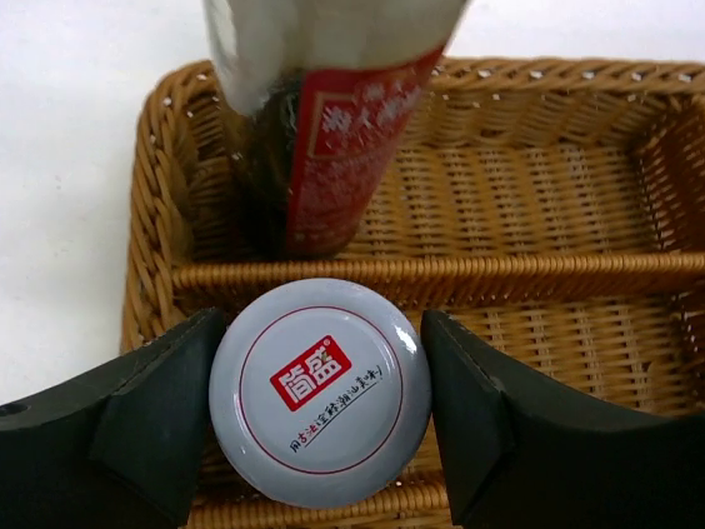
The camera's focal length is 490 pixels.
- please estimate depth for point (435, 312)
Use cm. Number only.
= 14.1
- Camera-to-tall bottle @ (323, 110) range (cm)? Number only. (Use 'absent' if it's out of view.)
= 11.6
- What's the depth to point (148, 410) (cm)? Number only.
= 9.2
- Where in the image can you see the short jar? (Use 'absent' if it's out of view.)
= (319, 387)
